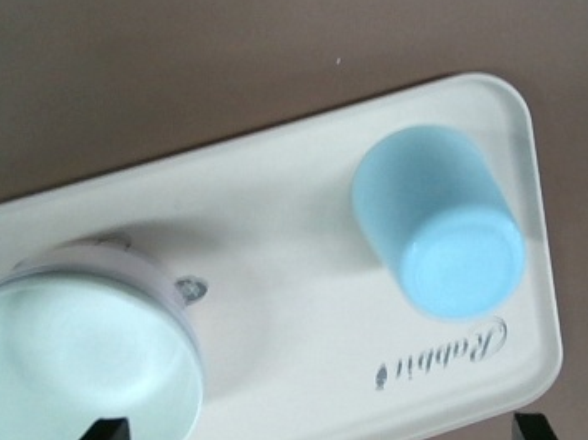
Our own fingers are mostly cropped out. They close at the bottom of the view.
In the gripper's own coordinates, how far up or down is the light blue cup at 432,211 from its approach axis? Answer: up 4.3 cm
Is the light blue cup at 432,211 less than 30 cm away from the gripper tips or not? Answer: yes
